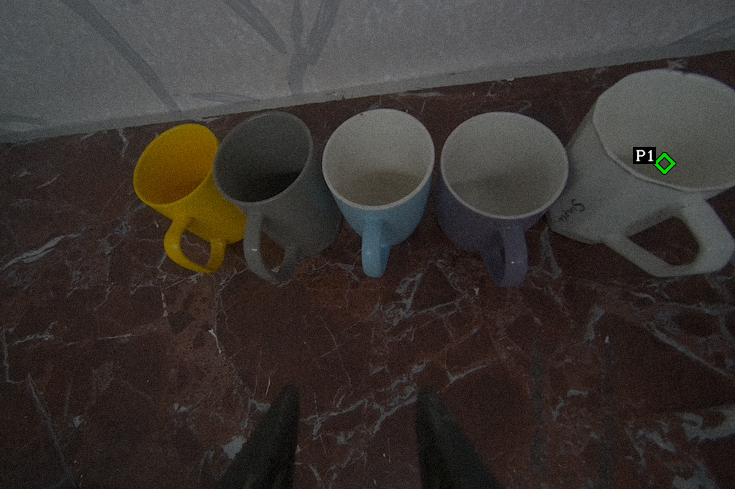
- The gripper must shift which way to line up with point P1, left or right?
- Right
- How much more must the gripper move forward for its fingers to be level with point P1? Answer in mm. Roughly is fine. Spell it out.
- One hundred forty-nine millimetres
